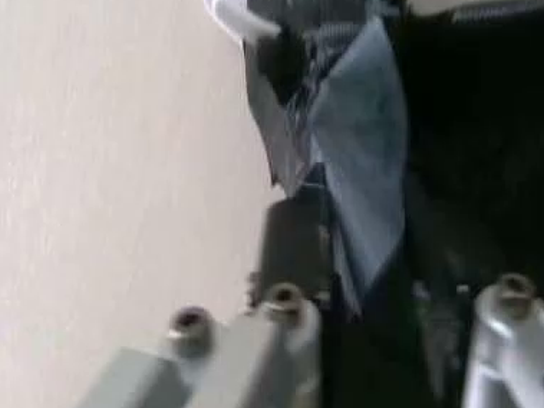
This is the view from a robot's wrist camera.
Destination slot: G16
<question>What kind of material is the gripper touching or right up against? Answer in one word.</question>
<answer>Fabric</answer>
<question>How far from the point at <319, 0> is the surface at <533, 124>? [cm] No need to be exact. Write numbers in words.</question>
<answer>Seven centimetres</answer>
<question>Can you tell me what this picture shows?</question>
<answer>A blurry close-up of blue-grey and dark fabric-like material hanging by a pale wall, with metallic gripper parts with bolts at the bottom.</answer>
<question>the depth at the surface at <65, 273>? [cm] No need to be exact. Write numbers in words.</question>
<answer>Thirty-four centimetres</answer>
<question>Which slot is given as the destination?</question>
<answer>Slot G16</answer>
<question>From where this photo was taken, how far away is the surface at <477, 112>? [cm] No need to be exact. Write numbers in words.</question>
<answer>Fourteen centimetres</answer>
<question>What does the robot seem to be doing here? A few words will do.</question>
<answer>Handling hanging fabric</answer>
<question>what is distance between the surface at <221, 40> and the surface at <382, 226>
[cm] No need to be exact. Write numbers in words.</question>
<answer>Eleven centimetres</answer>
